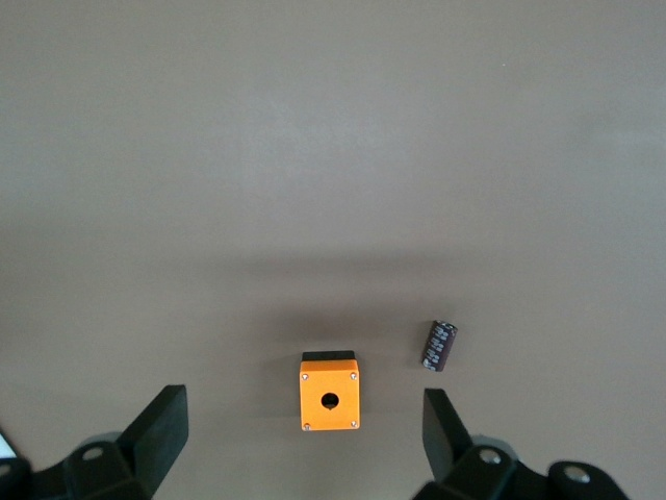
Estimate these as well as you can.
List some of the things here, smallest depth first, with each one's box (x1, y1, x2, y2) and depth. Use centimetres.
1. orange box: [300, 351, 361, 431]; 48.8 cm
2. black cylindrical capacitor: [421, 321, 458, 372]; 52.6 cm

